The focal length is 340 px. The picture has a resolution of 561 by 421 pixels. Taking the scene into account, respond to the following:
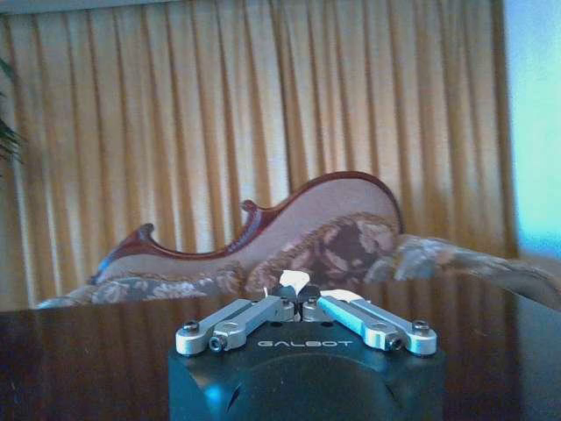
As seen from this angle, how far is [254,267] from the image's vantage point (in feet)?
5.655

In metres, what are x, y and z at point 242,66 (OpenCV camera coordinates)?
(-0.234, -0.993, 2.320)

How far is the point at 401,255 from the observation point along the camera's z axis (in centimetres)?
145.0

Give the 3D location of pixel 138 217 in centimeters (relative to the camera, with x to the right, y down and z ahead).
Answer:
(-95.6, 3.1, 237.2)

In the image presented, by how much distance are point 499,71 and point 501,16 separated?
37.1 centimetres

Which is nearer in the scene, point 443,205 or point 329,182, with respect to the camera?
point 329,182

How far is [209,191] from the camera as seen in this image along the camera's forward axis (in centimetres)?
236.1

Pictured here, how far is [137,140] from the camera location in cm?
234.5

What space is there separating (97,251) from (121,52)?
138.0cm

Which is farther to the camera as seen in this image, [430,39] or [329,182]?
[430,39]

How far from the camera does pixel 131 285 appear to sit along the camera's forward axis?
1581mm

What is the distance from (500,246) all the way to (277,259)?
1.744 meters

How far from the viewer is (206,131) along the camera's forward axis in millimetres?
2341

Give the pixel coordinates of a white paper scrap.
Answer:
[294,281]

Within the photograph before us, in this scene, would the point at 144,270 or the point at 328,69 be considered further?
the point at 328,69

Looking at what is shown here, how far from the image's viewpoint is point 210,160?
7.711 feet

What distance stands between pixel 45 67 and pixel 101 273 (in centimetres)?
155.0

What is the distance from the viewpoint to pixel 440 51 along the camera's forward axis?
2.340 metres
